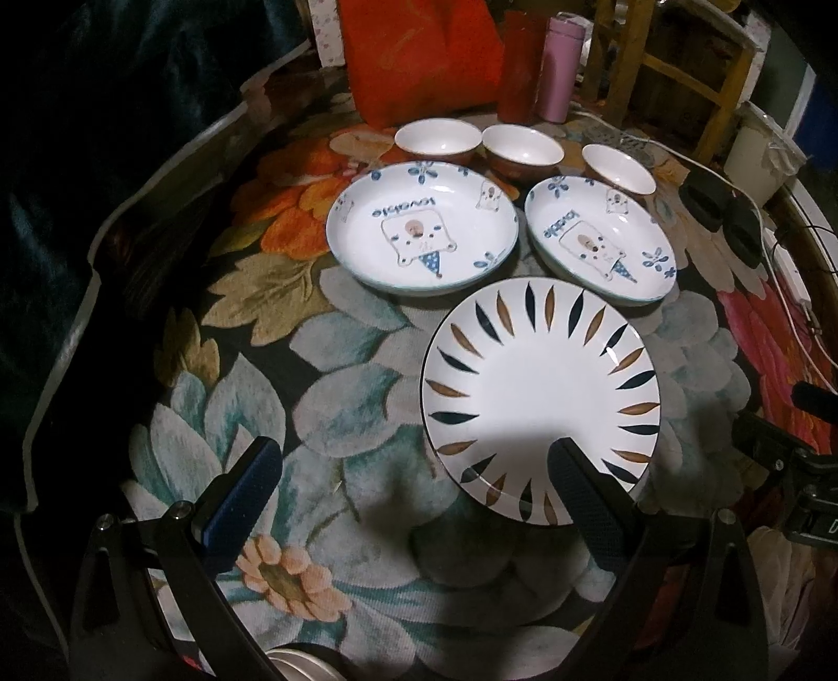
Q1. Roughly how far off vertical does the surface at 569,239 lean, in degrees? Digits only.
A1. 88

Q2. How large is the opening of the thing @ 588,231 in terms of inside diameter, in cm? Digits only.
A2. 17.6

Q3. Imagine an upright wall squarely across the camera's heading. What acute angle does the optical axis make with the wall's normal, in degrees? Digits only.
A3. 62

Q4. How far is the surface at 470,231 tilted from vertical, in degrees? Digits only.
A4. 86

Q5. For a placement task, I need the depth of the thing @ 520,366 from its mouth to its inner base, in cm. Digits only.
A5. 2.7

